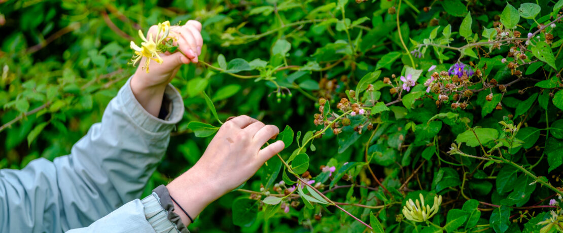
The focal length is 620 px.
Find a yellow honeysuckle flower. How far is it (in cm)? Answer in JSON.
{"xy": [151, 45], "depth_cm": 83.7}
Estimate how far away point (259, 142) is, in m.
0.819
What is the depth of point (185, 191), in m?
0.823
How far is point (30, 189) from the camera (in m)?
1.126
